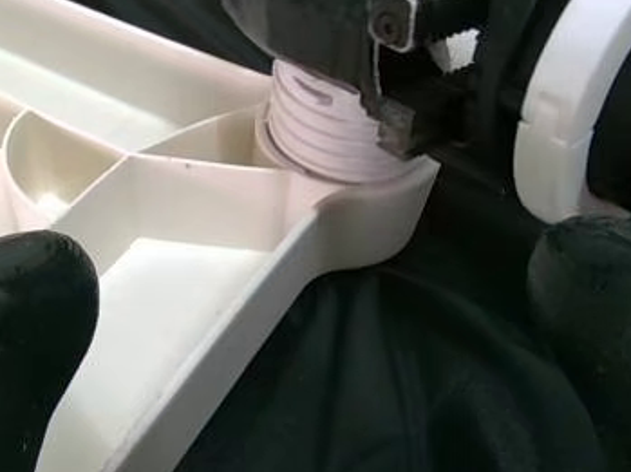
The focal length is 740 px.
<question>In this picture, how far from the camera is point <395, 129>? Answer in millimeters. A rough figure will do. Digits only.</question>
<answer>167</answer>
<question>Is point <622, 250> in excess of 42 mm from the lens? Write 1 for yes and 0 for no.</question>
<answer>1</answer>
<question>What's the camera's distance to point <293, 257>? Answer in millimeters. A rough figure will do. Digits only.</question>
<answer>185</answer>
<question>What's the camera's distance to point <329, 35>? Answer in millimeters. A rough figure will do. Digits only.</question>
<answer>169</answer>
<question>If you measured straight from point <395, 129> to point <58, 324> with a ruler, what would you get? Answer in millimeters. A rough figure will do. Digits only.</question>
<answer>103</answer>
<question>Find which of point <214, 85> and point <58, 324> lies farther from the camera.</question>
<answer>point <214, 85></answer>
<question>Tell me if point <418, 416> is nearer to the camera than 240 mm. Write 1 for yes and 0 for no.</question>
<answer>1</answer>
